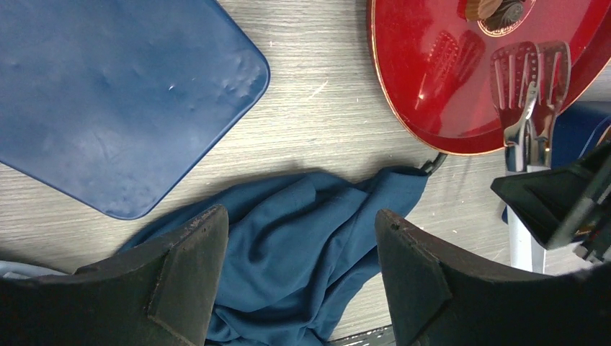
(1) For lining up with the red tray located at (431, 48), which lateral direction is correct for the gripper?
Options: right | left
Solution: right
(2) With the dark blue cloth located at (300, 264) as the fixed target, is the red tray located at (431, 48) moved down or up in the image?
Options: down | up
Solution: down
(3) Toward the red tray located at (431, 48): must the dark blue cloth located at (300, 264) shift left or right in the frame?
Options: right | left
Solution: right
